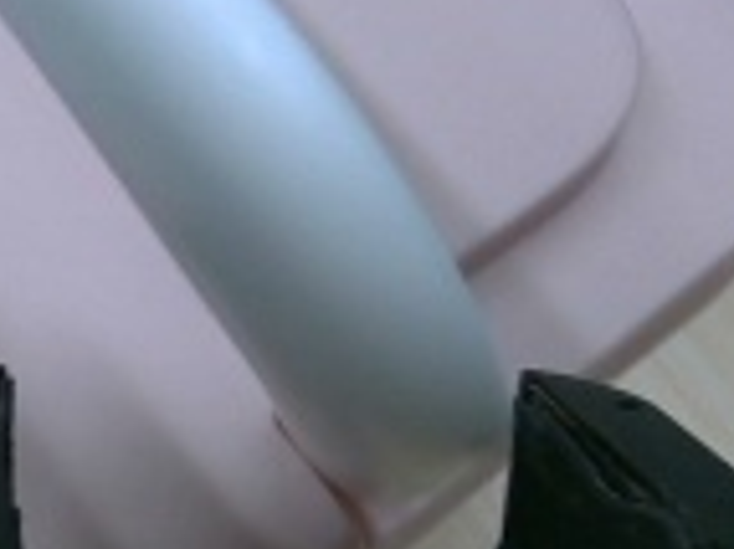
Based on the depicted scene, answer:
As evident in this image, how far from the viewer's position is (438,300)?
8.7 cm

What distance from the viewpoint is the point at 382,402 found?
88 millimetres

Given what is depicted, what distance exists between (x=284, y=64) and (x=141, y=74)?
0.41 inches

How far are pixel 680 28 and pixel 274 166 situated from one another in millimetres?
118

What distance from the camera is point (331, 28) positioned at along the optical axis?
16.2cm

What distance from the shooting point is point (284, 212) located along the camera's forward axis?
81mm

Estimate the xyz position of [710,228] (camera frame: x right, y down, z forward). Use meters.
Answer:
(0.048, -0.006, 0.171)

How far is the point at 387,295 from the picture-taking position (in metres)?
0.085

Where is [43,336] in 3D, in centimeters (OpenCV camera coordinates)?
(-3.9, 0.7, 13.1)

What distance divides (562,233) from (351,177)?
0.287 ft

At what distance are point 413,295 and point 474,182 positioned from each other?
70 millimetres

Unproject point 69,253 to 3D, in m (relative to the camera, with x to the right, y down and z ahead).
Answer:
(-0.037, -0.003, 0.137)

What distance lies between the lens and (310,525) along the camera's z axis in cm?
12.6

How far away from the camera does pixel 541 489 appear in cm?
9.5

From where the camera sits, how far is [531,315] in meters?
0.159

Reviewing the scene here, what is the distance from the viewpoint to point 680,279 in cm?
16.7

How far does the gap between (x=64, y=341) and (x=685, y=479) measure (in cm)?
7.6
